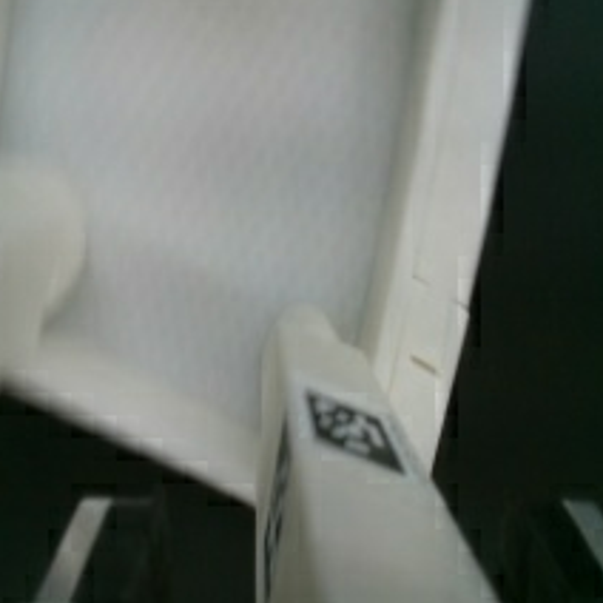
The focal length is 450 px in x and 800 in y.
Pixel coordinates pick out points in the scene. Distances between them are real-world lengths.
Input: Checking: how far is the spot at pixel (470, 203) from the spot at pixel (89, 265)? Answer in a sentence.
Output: They're about 13.9 centimeters apart.
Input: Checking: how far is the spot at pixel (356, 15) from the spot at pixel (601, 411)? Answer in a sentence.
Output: They're about 14.7 centimeters apart.
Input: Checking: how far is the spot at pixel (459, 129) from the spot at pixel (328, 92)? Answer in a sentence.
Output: They're about 4.9 centimeters apart.
